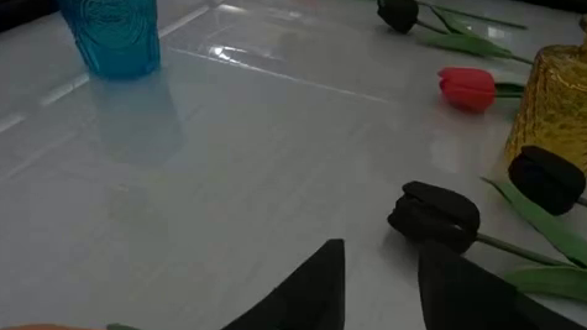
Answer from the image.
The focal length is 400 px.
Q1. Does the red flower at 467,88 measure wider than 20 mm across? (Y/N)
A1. Y

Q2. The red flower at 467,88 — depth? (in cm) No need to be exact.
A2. 33 cm

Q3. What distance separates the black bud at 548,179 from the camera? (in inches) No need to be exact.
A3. 9 in

